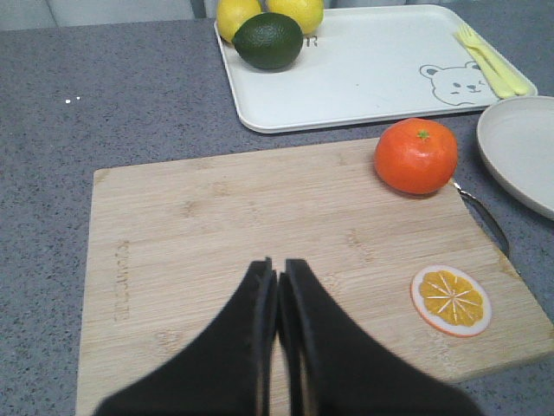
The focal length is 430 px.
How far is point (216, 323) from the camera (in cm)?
8.1
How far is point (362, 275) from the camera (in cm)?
33.2
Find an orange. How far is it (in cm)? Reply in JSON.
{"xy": [416, 151], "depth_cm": 36.4}
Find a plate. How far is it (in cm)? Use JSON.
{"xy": [376, 64], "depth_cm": 56.8}
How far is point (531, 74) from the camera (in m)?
0.587
